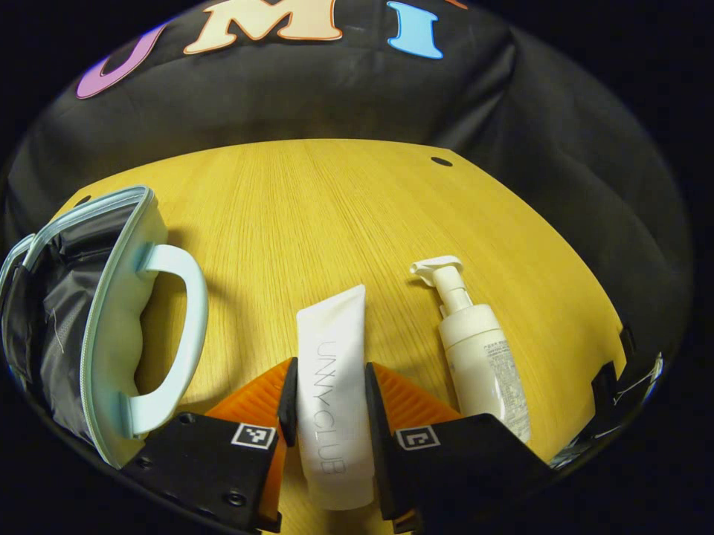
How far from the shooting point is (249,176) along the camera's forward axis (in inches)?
12.72

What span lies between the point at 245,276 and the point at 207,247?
6.7cm

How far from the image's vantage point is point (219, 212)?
0.251m

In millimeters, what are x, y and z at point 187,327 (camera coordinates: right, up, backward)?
(-84, -34, -94)

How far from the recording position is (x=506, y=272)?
0.248 metres

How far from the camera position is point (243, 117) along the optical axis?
0.387 m

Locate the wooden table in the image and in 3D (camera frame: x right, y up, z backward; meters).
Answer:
[322, 216], at (-0.039, 0.067, -0.268)

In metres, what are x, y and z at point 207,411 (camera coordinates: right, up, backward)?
(-0.097, -0.110, -0.107)

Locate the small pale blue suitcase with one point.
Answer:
(105, 327)

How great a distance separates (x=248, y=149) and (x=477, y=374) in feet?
1.821

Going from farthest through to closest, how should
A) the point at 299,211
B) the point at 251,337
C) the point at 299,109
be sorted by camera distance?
1. the point at 299,109
2. the point at 299,211
3. the point at 251,337

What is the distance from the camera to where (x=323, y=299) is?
18.8 cm

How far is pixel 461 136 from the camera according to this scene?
563 millimetres

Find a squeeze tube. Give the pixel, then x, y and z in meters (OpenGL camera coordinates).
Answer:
(334, 386), at (-0.011, -0.071, -0.109)

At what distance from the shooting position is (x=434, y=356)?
6.52 inches

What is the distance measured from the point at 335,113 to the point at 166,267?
53.7cm

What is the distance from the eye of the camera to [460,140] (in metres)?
0.575

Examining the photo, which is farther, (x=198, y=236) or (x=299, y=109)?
(x=299, y=109)

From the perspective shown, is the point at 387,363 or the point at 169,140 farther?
the point at 169,140

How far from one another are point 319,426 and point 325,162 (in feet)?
1.394

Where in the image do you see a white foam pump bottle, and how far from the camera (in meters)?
(475, 349), 0.134 meters
